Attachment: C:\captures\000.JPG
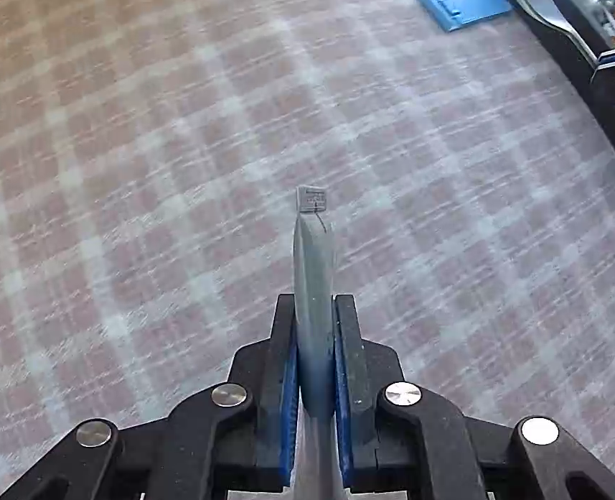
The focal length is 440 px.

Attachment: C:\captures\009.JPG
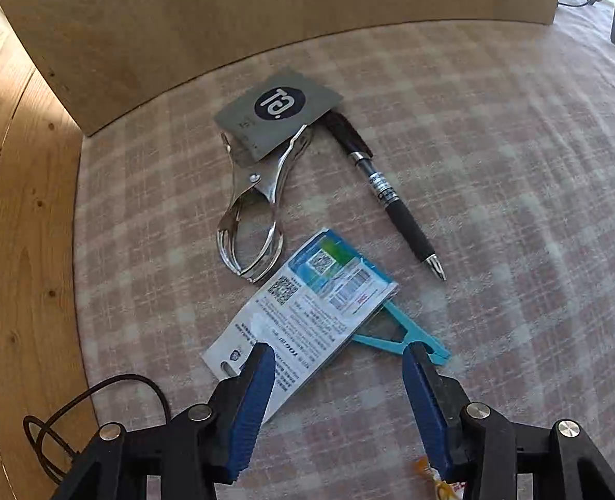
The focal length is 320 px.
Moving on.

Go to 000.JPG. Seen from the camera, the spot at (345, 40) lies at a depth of 24.5 centimeters.
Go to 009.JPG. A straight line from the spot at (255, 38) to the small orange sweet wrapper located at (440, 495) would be 42.8 centimeters long.
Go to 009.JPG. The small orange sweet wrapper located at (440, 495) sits 14.5 centimeters from the camera.
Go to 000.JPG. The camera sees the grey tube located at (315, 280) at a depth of 11.7 centimeters.
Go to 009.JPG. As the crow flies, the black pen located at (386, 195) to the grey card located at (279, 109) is 11.8 centimeters.
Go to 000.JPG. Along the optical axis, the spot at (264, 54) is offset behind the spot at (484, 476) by 16.9 centimeters.
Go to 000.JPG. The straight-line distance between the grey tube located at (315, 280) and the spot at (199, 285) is 9.8 centimeters.
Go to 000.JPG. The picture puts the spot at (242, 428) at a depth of 7.9 centimeters.
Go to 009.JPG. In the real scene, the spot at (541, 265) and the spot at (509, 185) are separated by 6.4 centimeters, point to point.
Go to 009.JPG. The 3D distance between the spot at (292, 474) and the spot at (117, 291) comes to 20.8 centimeters.
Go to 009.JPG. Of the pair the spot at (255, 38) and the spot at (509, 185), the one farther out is the spot at (255, 38).
